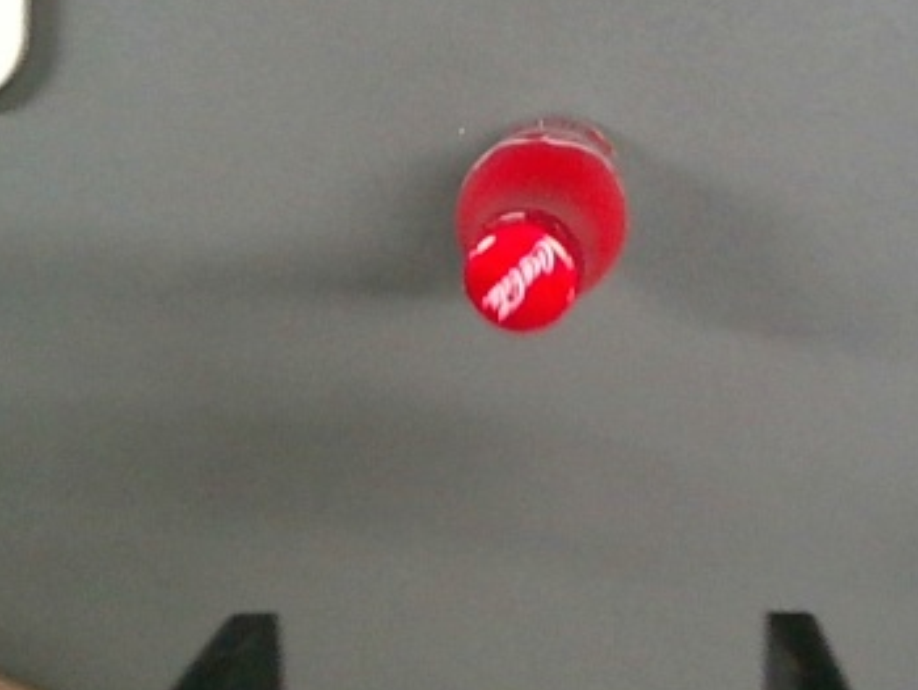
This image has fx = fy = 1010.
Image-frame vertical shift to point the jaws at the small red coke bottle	up
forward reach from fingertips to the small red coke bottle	80 mm
